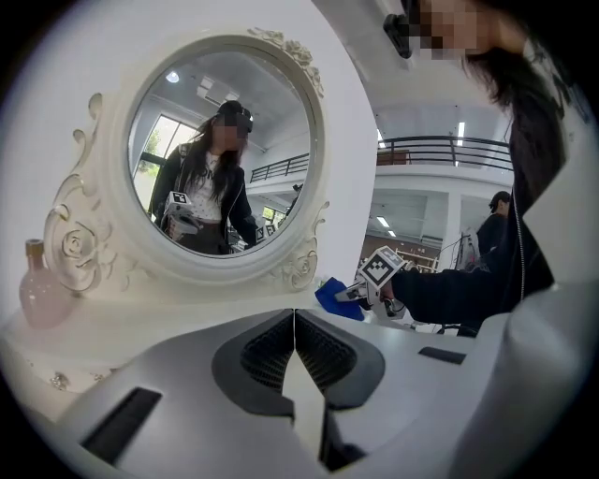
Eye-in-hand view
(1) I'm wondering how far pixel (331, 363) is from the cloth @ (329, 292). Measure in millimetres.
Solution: approximately 351 mm
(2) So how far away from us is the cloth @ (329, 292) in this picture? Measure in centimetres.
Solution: approximately 39.4 cm
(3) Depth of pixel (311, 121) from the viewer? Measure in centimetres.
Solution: approximately 39.1 cm
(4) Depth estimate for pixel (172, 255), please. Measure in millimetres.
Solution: approximately 189 mm
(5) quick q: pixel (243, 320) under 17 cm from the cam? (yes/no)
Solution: yes
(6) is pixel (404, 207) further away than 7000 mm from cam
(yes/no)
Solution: no
